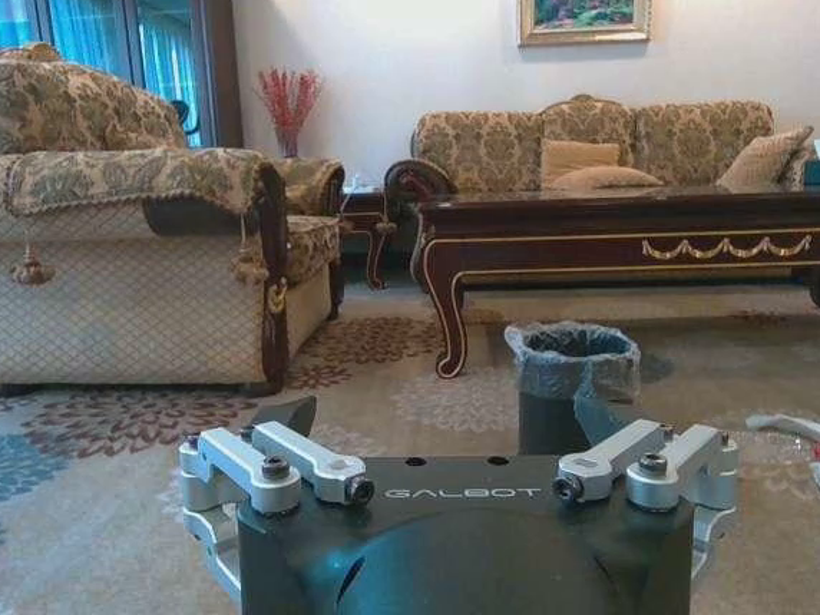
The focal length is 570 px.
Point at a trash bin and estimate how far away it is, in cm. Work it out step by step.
Location: (577, 367)
Edge pixels: (519, 391), (638, 381)
Size in the image = sqrt((638 - 519)**2 + (391 - 381)**2) = 119 px
Real size ~ 21.5 cm
Distance from the camera = focal length * real size / size in the image = 570 * 21.5 / 119 = 103.0 cm
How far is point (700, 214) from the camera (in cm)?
154.5
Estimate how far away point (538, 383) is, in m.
1.044
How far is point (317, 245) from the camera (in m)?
1.843
